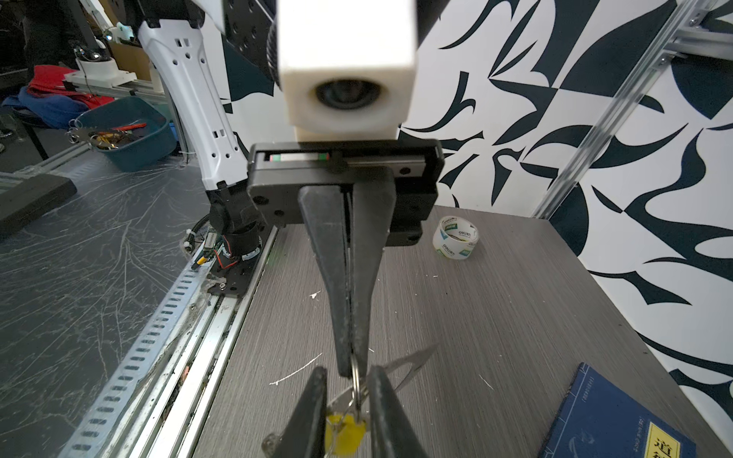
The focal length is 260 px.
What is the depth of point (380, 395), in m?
0.077
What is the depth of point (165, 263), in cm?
45.3
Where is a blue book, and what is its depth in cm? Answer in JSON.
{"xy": [604, 425], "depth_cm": 34.7}
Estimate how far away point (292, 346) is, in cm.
38.2
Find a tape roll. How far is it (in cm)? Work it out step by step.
Location: (459, 247)
Edges: (436, 230), (474, 246)
Size in the image = √((474 − 436)² + (246 − 230)²) = 41 px
Real size ≈ 8.3 cm
Distance = focal length × real size ÷ size in the image = 260 × 8.3 ÷ 41 = 52.6 cm
